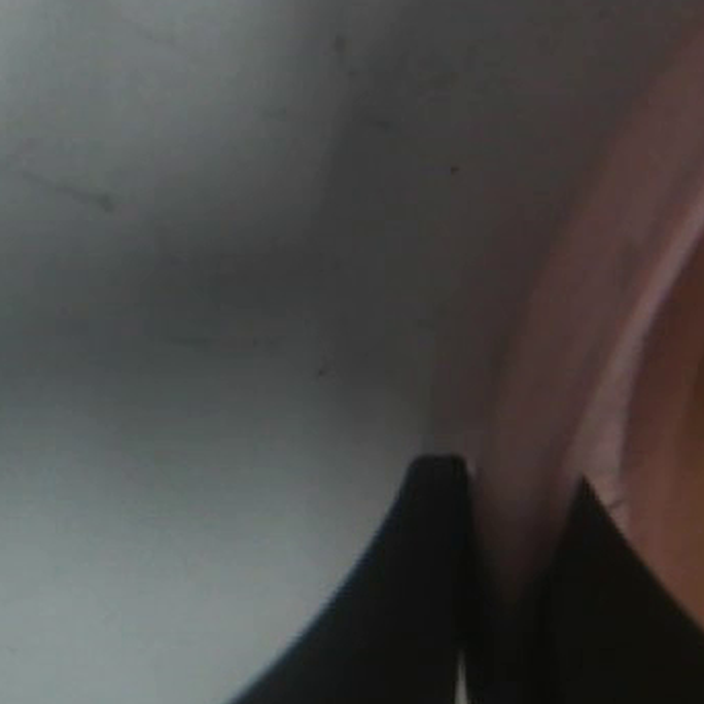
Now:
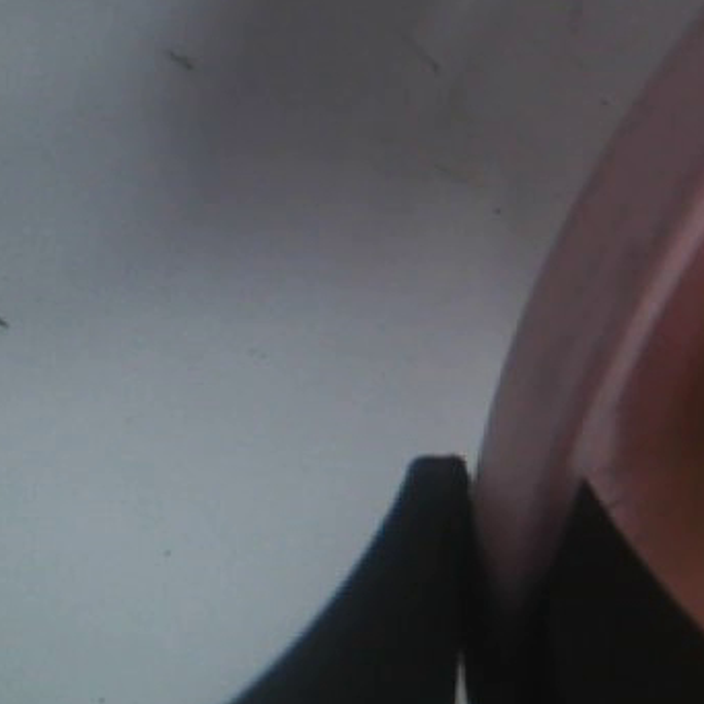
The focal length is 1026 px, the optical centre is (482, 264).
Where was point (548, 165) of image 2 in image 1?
[368, 279]
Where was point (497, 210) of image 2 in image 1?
[302, 366]
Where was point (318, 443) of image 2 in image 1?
out of view
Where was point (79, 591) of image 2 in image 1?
out of view
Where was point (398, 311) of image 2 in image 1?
[191, 541]
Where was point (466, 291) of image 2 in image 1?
[296, 485]
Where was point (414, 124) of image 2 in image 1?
[88, 288]
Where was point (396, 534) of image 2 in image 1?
on the gripper
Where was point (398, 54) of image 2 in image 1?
[0, 194]
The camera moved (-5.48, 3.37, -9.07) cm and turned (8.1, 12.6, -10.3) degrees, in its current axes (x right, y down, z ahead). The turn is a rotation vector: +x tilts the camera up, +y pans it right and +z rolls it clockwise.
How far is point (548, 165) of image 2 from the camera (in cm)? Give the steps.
In image 1: (368, 279)
Lens distortion: small
Without the rotation = (368, 279) rotated by (-8.1, -12.6, 10.3) degrees = (114, 386)
Disparity in x = 114 − 548 = -434 px
Pixels from centre = 114 − 482 = -368 px
Depth = (focal length × move right − pixels from centre × move ahead) ÷ disparity = (1026 × (-5.48) − (-368) × (-9.07)) ÷ (-434) = (-5622.48 − 3337.76) ÷ (-434) = -8960.24 ÷ (-434) = 20.6 cm
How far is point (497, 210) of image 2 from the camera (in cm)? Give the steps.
In image 1: (302, 366)
Lens distortion: small
Without the rotation = (302, 366) rotated by (-8.1, -12.6, 10.3) degrees = (18, 469)
Disparity in x = 18 − 497 = -479 px
Pixels from centre = 18 − 482 = -464 px
Depth = (focal length × move right − pixels from centre × move ahead) ÷ disparity = (1026 × (-5.48) − (-464) × (-9.07)) ÷ (-479) = (-5622.48 − 4208.48) ÷ (-479) = -9830.96 ÷ (-479) = 20.5 cm
